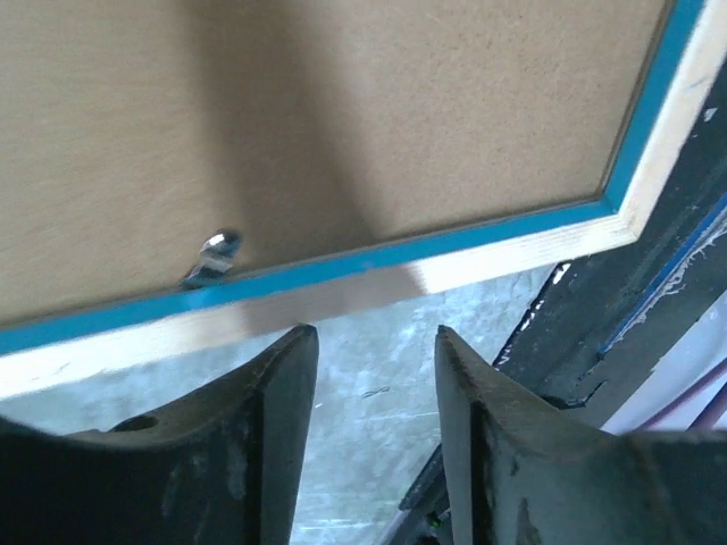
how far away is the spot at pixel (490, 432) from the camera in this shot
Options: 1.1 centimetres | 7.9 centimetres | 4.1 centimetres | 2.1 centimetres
7.9 centimetres

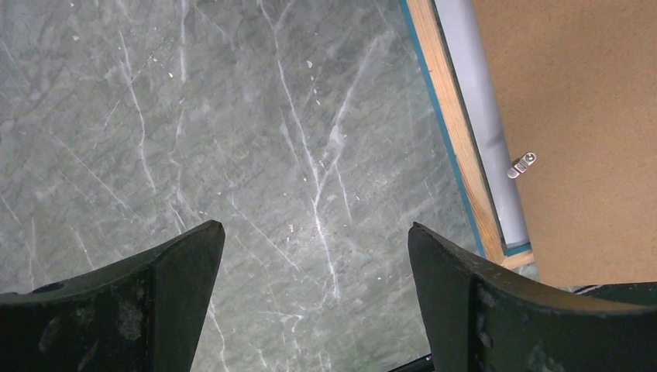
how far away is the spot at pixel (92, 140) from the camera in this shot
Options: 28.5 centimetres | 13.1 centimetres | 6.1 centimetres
28.5 centimetres

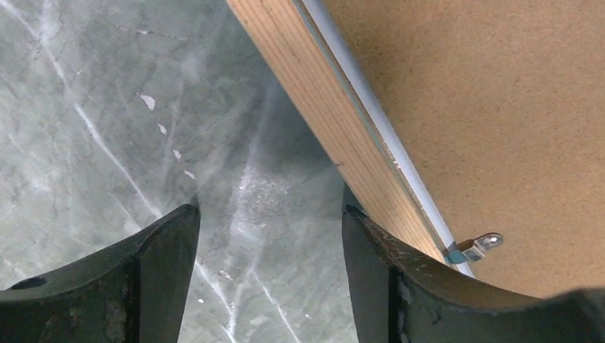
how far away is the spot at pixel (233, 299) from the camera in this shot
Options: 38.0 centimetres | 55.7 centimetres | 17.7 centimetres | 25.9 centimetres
17.7 centimetres

